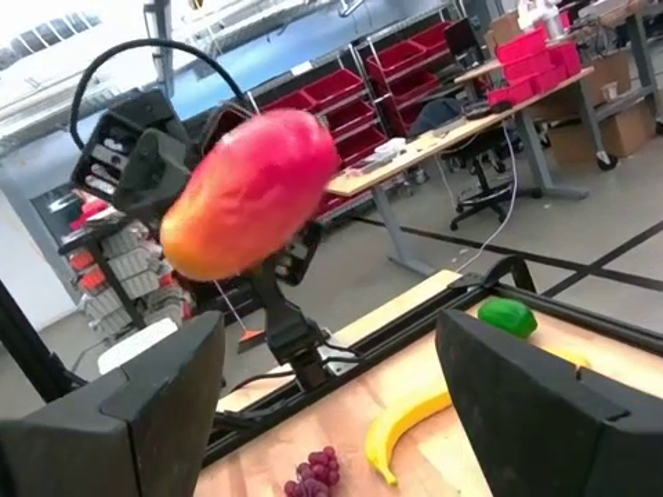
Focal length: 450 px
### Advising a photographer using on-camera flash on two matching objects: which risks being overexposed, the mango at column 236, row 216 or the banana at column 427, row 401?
The mango

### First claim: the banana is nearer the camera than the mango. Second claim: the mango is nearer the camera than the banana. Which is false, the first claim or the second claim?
The first claim

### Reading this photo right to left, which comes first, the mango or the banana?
The banana

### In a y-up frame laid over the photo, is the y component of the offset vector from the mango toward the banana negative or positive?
Negative

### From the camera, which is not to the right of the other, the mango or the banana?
The mango

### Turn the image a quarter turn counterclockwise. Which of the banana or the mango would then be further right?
The banana

